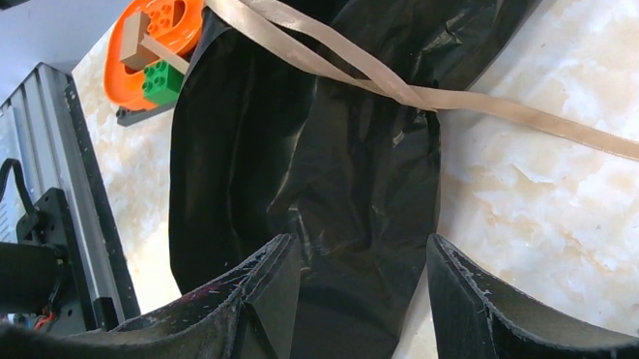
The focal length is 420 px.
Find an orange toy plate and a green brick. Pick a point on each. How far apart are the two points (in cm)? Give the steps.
Orange toy plate: at (124, 81), depth ≈ 40.3 cm
Green brick: at (162, 76), depth ≈ 37.6 cm
Gap across the image ≈ 5.2 cm
Depth gap = 40.3 - 37.6 = 2.7 cm
Distance = sqrt(gap across the image^2 + depth gap^2) = sqrt(5.2^2 + 2.7^2) = 5.9 cm
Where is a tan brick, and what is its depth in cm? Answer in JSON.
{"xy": [137, 30], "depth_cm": 39.4}
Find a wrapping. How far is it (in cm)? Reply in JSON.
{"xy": [329, 173], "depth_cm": 20.8}
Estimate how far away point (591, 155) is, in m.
0.23
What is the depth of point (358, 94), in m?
0.22
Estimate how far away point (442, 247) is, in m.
0.13
